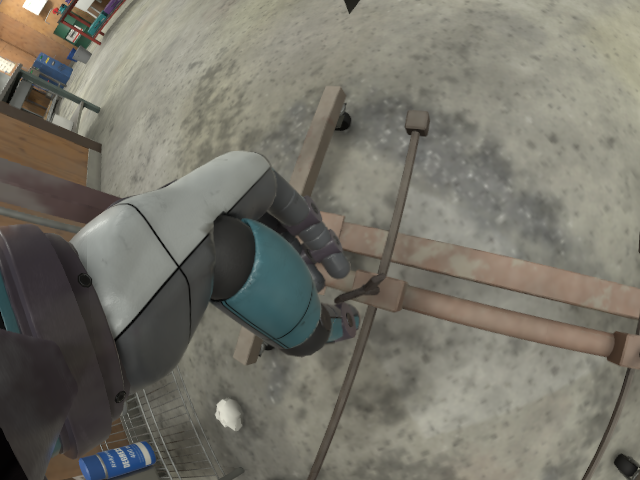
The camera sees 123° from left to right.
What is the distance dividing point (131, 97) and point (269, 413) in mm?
1902

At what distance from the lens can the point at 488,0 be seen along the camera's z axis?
1.990 feet

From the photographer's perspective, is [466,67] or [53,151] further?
[53,151]

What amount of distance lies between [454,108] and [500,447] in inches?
30.60

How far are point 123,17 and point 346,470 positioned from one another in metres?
5.087

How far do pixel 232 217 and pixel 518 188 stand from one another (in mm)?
629

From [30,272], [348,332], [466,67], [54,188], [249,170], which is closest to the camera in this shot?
[30,272]

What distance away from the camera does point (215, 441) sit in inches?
29.07

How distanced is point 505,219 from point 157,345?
0.635 metres

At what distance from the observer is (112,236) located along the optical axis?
64 millimetres

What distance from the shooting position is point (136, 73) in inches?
61.41

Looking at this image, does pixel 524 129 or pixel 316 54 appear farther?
pixel 316 54

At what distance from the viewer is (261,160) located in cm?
14.6

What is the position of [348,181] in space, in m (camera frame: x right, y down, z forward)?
(0.069, -0.141, 0.704)

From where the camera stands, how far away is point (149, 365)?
64 millimetres

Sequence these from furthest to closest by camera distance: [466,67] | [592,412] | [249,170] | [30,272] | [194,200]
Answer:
1. [466,67]
2. [592,412]
3. [249,170]
4. [194,200]
5. [30,272]

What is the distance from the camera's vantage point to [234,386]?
74.1 cm

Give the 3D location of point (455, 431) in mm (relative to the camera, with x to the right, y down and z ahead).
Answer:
(285, 403, 489)

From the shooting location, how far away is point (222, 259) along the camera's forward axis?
9.1cm

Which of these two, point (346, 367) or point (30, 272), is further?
point (346, 367)

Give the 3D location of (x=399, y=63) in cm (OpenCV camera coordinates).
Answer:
(22.0, -48.8, 70.2)

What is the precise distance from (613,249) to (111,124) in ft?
8.005

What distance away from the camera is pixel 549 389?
0.422 meters
